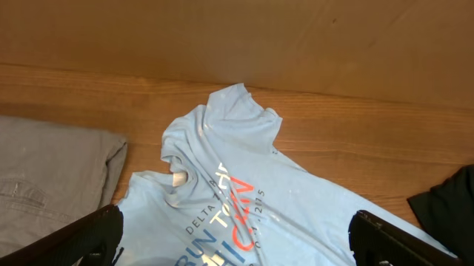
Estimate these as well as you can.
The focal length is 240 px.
[request] left or right of the jaws: the fabric at (254, 213)
[reply] right
[request] Can you tell how far the fabric at (254, 213) is from the camera? Roughly is fine. Spell it out.
[reply] nineteen inches
